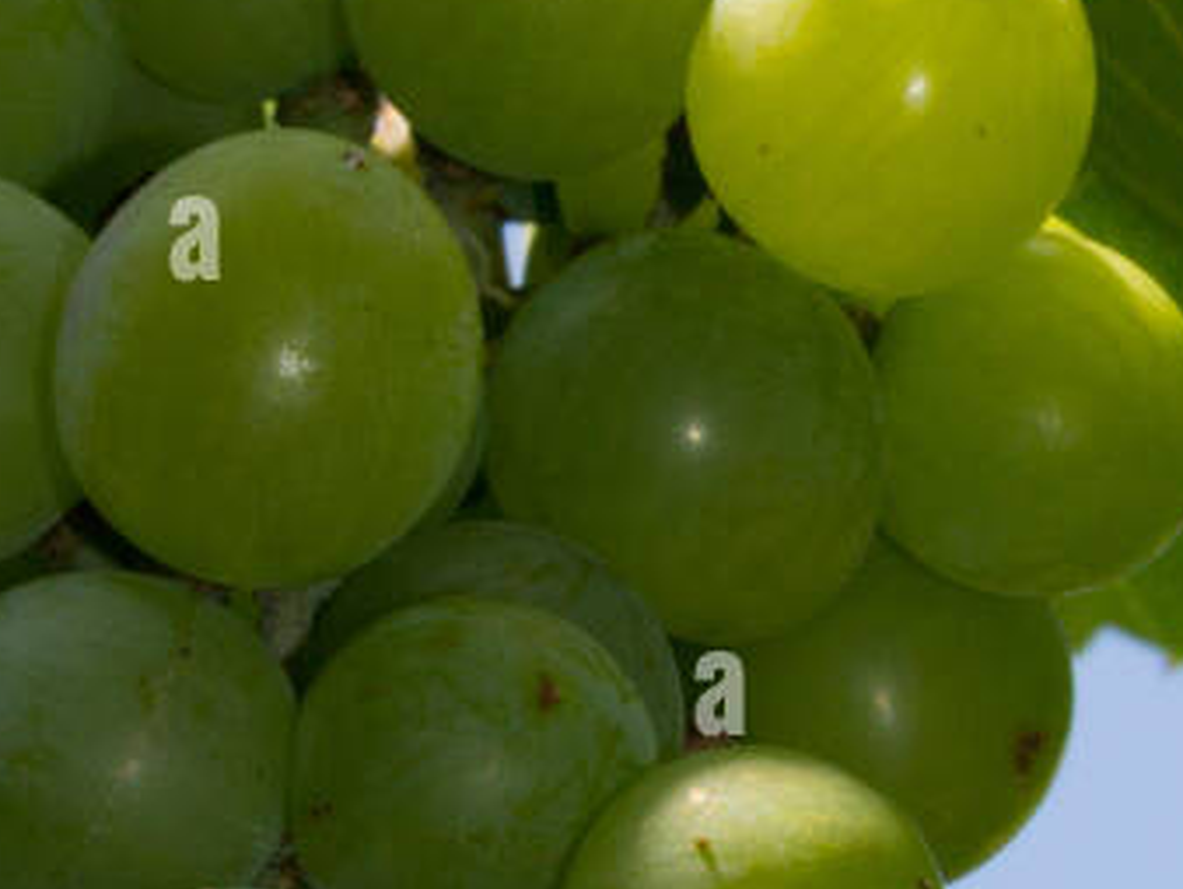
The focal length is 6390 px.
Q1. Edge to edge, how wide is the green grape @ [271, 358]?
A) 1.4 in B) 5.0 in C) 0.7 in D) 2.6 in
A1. C) 0.7 in

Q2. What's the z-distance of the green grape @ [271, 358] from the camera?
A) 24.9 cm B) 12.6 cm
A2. A) 24.9 cm

